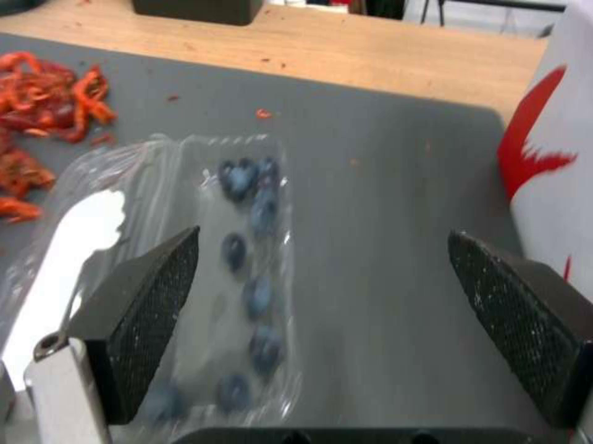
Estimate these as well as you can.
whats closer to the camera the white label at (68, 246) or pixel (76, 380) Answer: Pixel (76, 380).
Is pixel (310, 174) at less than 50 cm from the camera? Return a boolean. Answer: True
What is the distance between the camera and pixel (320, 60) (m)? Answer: 0.453 m.
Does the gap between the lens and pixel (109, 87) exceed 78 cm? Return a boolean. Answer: False
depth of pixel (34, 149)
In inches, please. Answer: 12.4 in.
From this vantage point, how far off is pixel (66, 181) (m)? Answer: 0.290 m.
